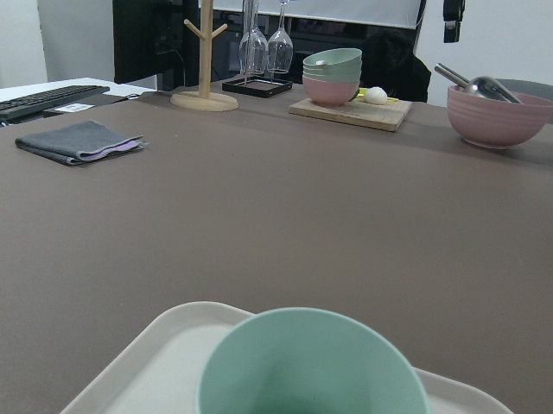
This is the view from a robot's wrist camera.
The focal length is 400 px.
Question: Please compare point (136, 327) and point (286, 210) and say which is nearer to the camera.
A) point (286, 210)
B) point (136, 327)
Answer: B)

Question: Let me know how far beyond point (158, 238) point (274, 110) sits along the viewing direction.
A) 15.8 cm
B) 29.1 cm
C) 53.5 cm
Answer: C)

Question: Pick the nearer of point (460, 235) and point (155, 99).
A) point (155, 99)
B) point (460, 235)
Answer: B)

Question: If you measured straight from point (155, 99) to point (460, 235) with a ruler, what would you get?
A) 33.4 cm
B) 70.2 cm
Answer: B)

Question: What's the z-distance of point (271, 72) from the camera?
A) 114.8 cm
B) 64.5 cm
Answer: A)

